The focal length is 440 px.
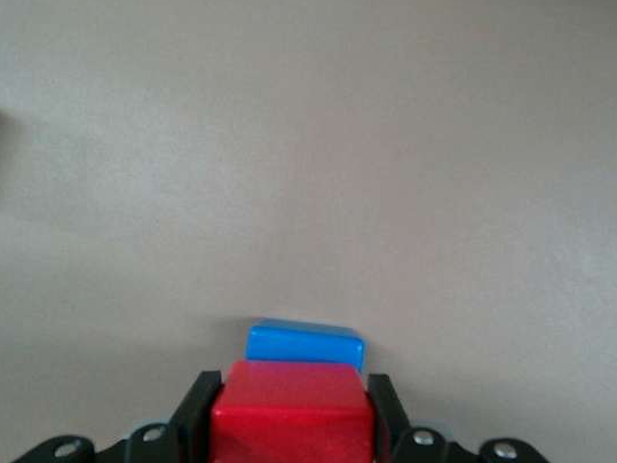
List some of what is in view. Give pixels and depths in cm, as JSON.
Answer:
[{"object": "red block", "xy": [292, 442], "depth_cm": 13.4}]

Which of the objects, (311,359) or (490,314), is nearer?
(311,359)

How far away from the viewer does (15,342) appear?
0.23m

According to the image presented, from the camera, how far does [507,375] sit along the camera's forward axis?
0.758 feet

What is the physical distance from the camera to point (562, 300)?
0.771 ft

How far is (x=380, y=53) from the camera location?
248 millimetres

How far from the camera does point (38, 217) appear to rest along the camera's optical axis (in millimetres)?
239

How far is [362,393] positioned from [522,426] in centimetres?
13.4

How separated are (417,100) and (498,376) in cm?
15.7

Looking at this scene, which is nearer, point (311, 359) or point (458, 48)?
point (311, 359)

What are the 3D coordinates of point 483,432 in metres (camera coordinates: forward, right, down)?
(0.228, 0.093, 0.106)

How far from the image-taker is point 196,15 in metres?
0.25

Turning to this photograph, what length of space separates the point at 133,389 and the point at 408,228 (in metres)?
0.17

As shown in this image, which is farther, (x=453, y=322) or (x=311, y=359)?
(x=453, y=322)

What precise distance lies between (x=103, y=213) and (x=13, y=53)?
4.05 inches

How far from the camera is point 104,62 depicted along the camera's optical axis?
0.25 m

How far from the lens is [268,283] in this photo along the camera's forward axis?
236 millimetres

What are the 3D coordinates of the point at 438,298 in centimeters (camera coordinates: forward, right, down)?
(23.5, 7.0, 3.6)
